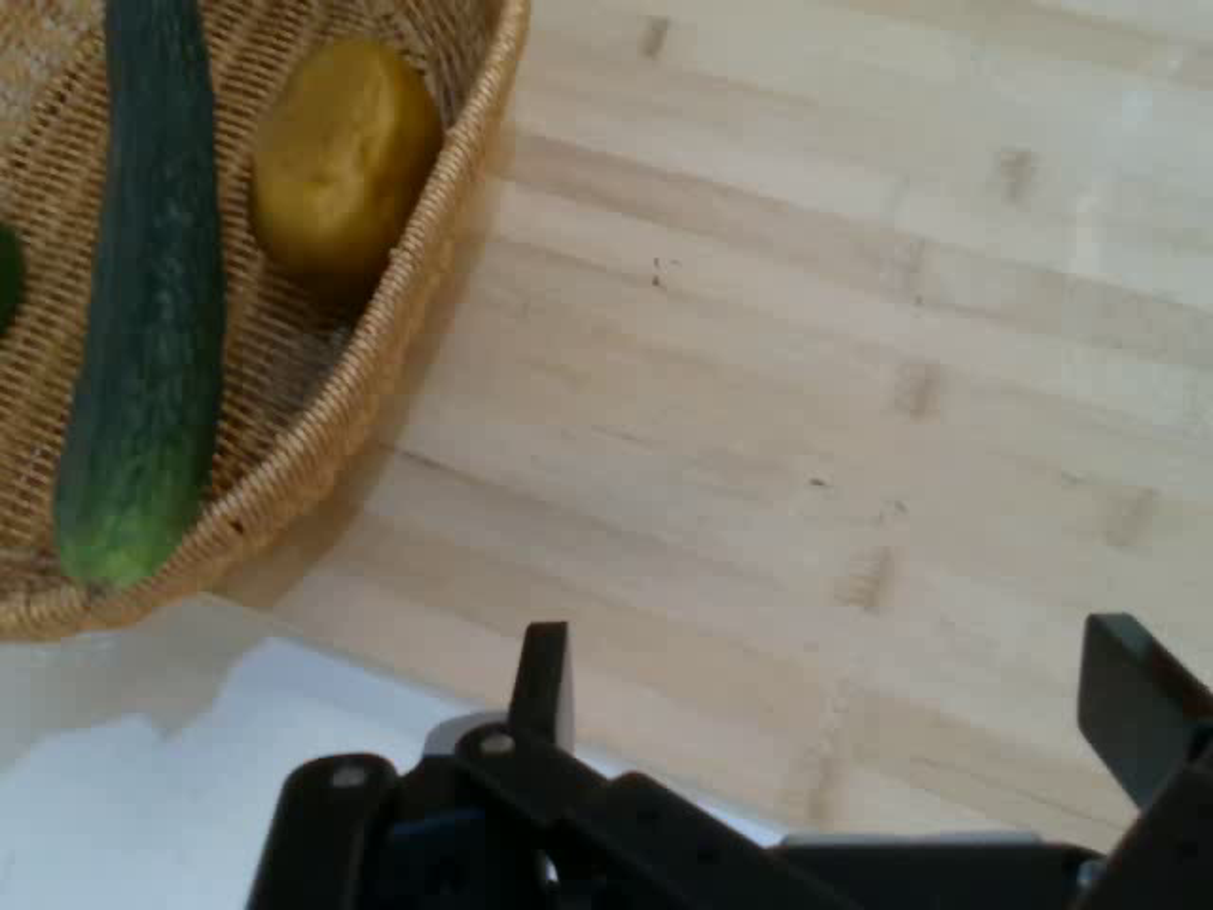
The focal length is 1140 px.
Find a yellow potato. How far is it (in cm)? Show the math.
Pixel: (351, 133)
Edge pixels: (285, 270), (394, 53)
Span in the image = sqrt((394 - 285)^2 + (270 - 53)^2) = 243 px
Physical span ≈ 8.5 cm
Distance = focal length * physical span / span in the image = 1140 * 8.5 / 243 = 39.9 cm
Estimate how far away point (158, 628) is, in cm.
39.0
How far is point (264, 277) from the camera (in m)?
0.433
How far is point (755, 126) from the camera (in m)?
0.447
